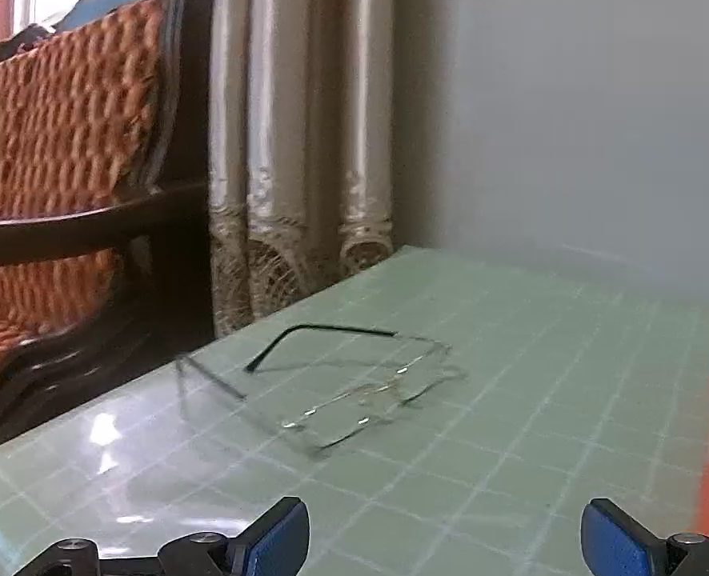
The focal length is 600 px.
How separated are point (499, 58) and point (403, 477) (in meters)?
0.517

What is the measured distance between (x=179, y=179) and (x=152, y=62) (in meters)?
0.176

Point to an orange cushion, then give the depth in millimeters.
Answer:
[8, 198], 1010 millimeters

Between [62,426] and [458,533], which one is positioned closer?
[458,533]

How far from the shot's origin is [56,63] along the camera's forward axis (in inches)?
36.85

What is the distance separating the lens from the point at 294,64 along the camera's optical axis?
2.079 feet

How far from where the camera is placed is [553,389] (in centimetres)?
36.0

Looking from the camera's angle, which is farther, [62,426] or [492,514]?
[62,426]

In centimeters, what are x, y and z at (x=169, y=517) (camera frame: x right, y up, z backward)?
(-8.8, -10.1, -25.1)

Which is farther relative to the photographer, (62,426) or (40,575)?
(62,426)

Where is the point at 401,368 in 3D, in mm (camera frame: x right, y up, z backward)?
(31, -53, -393)

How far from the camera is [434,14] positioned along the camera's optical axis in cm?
66.4

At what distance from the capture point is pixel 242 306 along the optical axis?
0.708 m

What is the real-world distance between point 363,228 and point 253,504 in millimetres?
477

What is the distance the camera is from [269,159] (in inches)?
25.51

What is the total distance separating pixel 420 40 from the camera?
2.243 ft

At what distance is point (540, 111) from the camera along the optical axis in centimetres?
61.9

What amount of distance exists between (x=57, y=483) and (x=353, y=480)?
155 mm
